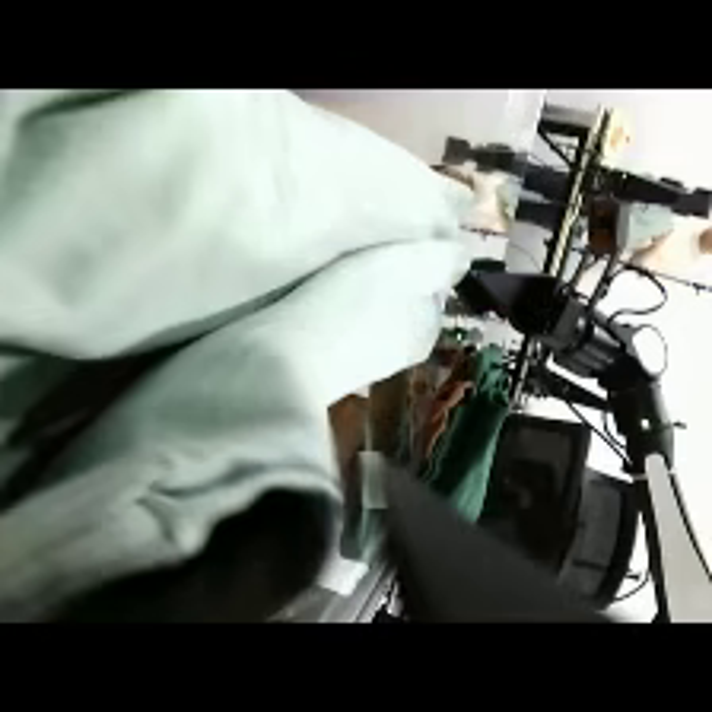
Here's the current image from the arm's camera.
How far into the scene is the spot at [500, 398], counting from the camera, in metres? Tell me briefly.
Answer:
Roughly 1.00 metres.
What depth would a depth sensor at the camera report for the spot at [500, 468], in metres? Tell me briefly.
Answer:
Roughly 1.90 metres.
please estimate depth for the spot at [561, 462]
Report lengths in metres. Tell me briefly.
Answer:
Somewhere near 1.84 metres.
